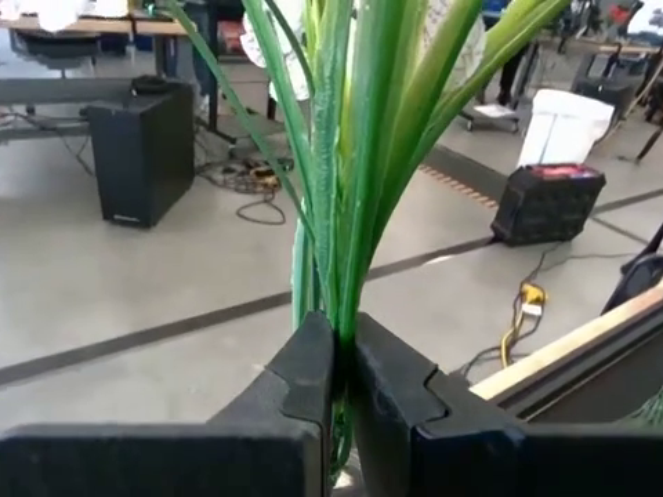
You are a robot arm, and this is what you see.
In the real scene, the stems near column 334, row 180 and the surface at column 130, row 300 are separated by 1.8 m, point to point.
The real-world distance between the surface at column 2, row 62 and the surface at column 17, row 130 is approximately 0.4 m.
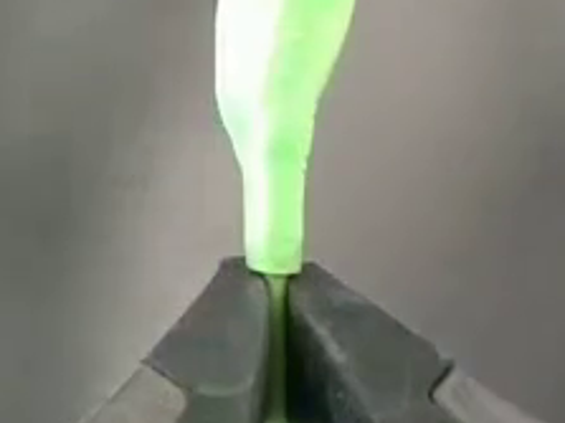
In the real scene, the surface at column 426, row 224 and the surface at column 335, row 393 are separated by 0.2 m, point to point.
